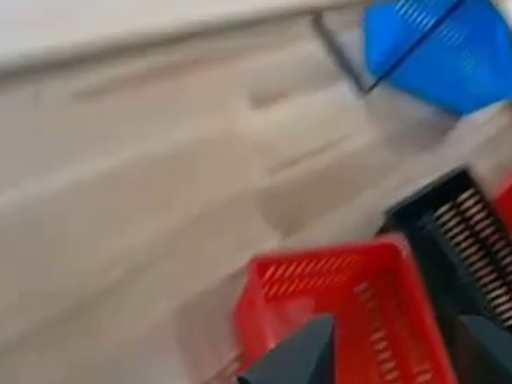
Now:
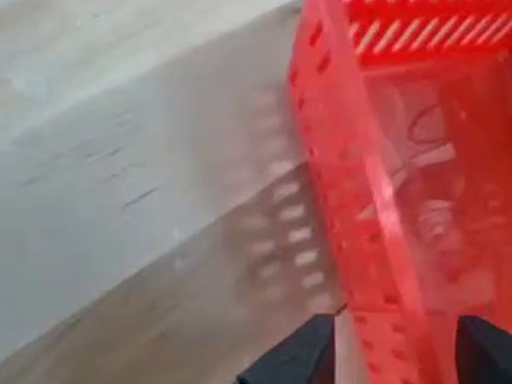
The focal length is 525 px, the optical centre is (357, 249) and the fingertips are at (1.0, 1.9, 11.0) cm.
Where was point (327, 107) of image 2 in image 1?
[252, 323]
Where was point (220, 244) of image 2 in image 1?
out of view
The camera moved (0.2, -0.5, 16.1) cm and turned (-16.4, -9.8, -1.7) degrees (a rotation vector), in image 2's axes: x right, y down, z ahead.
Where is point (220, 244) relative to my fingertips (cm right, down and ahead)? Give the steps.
Match in image 1: out of view, so can't triangulate
Depth ≈ 14.7 cm
Right of the camera = (x - centre x) × depth / focal length = (220 - 357) × 14.7 / 525 = -3.8 cm
Down from the camera = (y - centre y) × depth / focal length = (244 - 249) × 14.7 / 525 = -0.1 cm
Offset = (right, down, depth) - fingertips = (-3.8, -0.1, 14.7) - (1.0, 1.9, 11.0) = (-4.8, -2.0, 3.7) cm
Is that point where the fingertips would close? no
